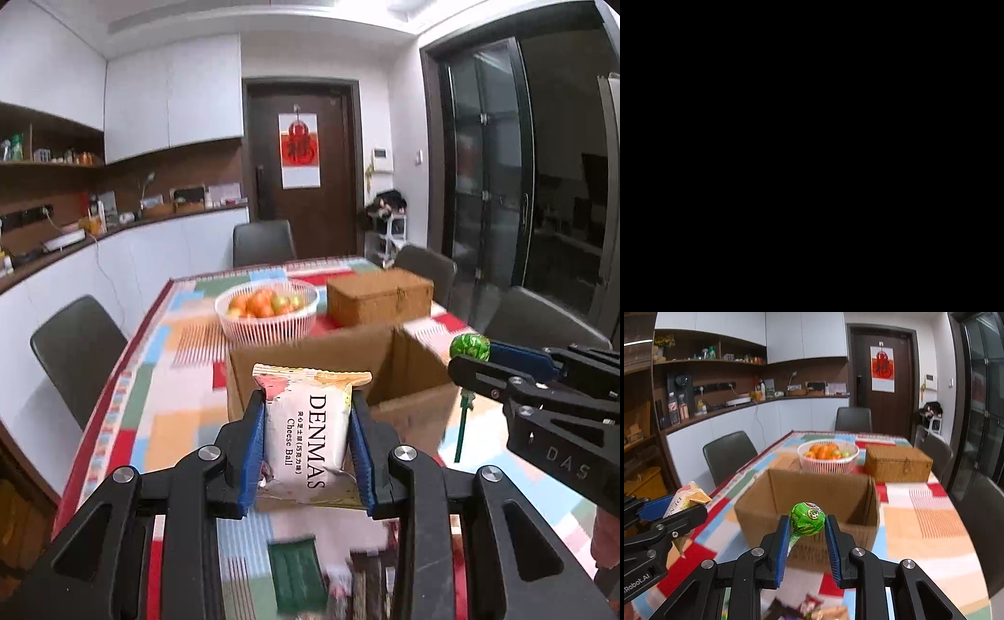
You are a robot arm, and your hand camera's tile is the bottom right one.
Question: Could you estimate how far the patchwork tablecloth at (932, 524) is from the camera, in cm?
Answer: 37.4 centimetres

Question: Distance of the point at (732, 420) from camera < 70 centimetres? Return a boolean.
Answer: False

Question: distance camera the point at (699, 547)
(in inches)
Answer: 12.9 inches

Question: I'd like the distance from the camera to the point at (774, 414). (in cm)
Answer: 200.7 centimetres

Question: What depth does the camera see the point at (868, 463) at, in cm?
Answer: 64.1 centimetres

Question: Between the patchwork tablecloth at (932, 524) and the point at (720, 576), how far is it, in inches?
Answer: 19.9 inches

